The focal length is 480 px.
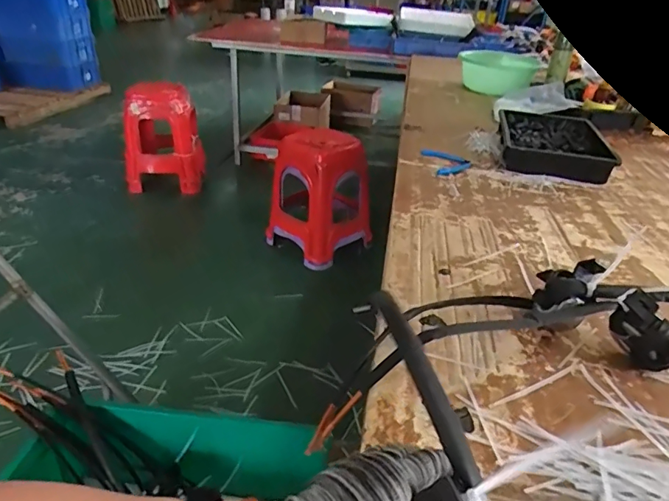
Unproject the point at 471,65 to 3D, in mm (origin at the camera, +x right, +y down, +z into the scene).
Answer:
(524, -703, 1817)

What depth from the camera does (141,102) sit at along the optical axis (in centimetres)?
233.1

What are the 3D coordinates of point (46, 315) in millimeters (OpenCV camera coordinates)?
(-665, 151, 1102)

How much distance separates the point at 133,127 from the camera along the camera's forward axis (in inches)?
94.91

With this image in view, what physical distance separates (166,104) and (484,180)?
1.822 m

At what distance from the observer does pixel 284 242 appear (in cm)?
207.0

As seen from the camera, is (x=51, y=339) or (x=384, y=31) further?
(x=384, y=31)

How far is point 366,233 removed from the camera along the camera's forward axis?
6.357 feet

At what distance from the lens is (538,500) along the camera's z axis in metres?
0.409

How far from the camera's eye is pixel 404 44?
248.2 centimetres

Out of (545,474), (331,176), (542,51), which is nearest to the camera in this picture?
(545,474)

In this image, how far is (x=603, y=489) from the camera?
41.6 centimetres

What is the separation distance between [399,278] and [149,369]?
3.409 ft

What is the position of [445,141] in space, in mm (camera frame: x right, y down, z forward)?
(292, -287, 1258)

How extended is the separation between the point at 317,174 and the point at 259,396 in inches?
34.95

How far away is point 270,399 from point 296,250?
74.5cm

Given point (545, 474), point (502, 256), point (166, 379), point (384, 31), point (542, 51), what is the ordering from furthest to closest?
point (384, 31) > point (542, 51) > point (166, 379) > point (502, 256) > point (545, 474)

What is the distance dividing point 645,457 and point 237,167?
2685 millimetres

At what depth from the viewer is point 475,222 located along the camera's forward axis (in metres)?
0.870

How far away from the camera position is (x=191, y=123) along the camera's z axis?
2.371m

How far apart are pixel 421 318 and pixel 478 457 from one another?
20.4 cm

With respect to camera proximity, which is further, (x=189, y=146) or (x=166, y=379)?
(x=189, y=146)

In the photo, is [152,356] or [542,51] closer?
[152,356]
